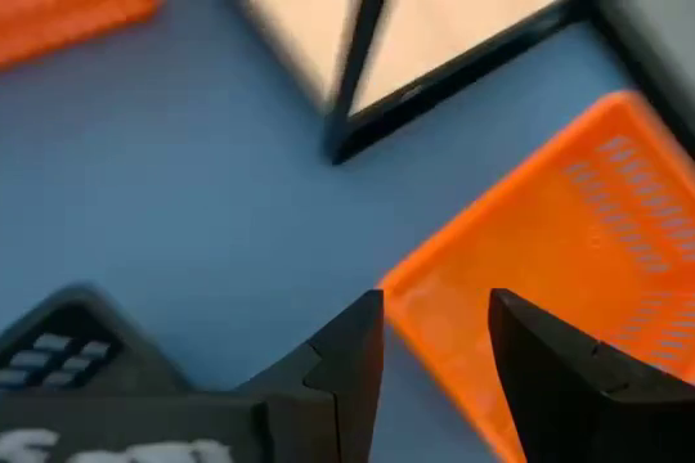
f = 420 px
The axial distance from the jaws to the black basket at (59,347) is 38 millimeters.
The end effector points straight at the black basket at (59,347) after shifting 141 millimeters left and 42 millimeters down.
